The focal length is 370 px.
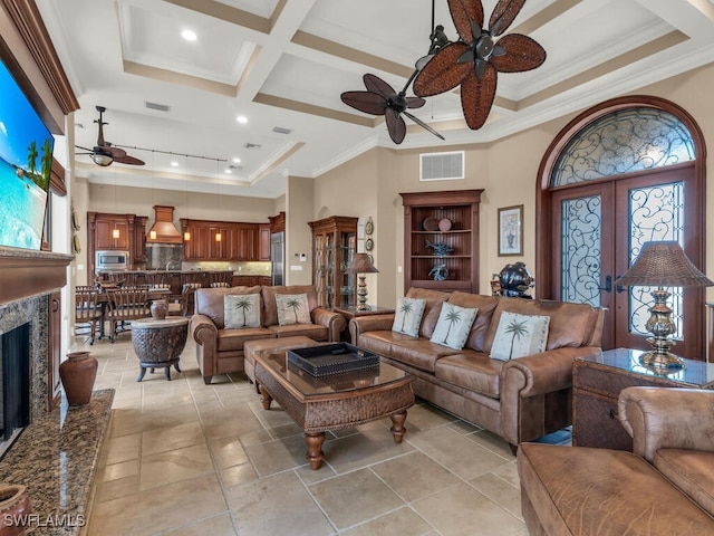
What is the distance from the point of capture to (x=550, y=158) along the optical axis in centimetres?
494

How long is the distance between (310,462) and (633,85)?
16.2ft

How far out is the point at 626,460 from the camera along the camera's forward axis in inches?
57.4

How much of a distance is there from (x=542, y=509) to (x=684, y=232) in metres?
3.82

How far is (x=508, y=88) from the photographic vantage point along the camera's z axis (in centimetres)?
488

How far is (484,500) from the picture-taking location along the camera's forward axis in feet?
6.57

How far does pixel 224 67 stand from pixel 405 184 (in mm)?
3128

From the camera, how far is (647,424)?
1479mm

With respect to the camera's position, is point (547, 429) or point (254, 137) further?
point (254, 137)

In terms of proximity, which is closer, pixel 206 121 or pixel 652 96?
pixel 652 96

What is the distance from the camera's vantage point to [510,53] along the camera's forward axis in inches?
93.4

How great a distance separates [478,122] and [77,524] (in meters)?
3.16

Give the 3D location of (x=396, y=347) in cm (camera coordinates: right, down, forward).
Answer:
(38, 76, 355)

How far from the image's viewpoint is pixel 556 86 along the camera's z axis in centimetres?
461

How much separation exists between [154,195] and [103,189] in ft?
3.74

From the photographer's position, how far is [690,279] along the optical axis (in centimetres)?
194

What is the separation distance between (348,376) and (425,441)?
2.36ft

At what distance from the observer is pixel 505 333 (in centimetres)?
298

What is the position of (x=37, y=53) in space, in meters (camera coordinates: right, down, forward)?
(-2.34, -1.57, 2.74)

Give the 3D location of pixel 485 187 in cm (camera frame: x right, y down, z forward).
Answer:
(201, -126, 583)

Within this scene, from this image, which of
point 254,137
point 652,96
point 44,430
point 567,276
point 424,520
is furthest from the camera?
point 254,137

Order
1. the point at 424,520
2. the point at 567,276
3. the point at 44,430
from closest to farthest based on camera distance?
the point at 424,520 → the point at 44,430 → the point at 567,276

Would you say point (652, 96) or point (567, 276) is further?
point (567, 276)
